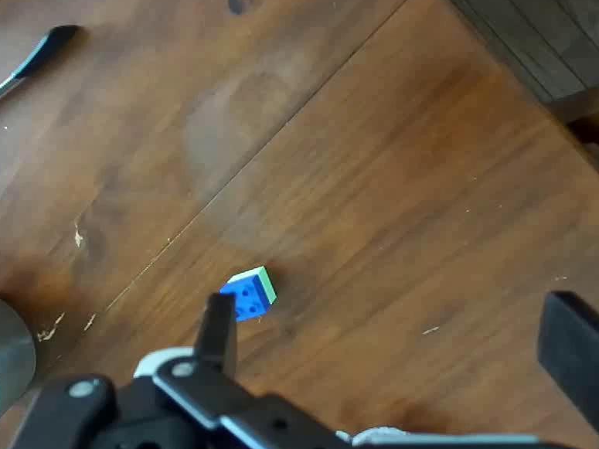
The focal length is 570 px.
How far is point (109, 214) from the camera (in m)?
0.548
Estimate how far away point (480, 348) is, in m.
0.493
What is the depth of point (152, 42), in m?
0.494
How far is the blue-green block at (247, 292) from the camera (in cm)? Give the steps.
Actual span ≈ 4.1 cm
Opposite edges: (240, 273), (257, 318)
Apparent span = sqrt((257 - 240)^2 + (318 - 273)^2) = 48 px
Depth = focal length * actual span / apparent span = 570 * 4.1 / 48 = 48.7 cm
